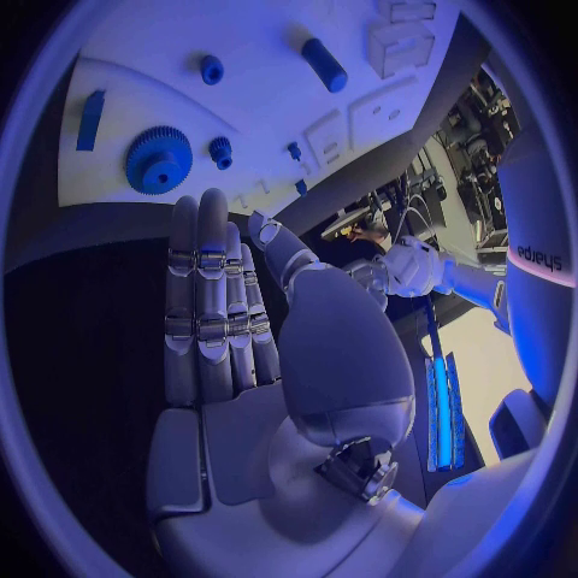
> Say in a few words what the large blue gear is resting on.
On the white board.
> What's the camera's distance to the small blue gear located at (220,151)? Round it.
Close to 12 centimetres.
> closer one? point (187,171) / the blue toothed gear wheel located at (159,159)
Pretty sure it's the blue toothed gear wheel located at (159,159).
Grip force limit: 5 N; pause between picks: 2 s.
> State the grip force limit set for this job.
The grip force limit is 5 N.
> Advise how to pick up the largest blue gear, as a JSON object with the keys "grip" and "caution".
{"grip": "pinch the raised hub in the middle", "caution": "avoid squeezing hard on the teeth"}
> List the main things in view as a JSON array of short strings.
["grey robotic hand", "large blue gear", "small blue gear", "blue cylinder", "flat blue piece", "white board", "second robotic hand", "glowing blue light strip"]
> How far is point (295,146) from me, looking through this camera? Round it.
About 18 centimetres.
> i need the depth for point (265,184)
Round it.
Estimated at 23 centimetres.
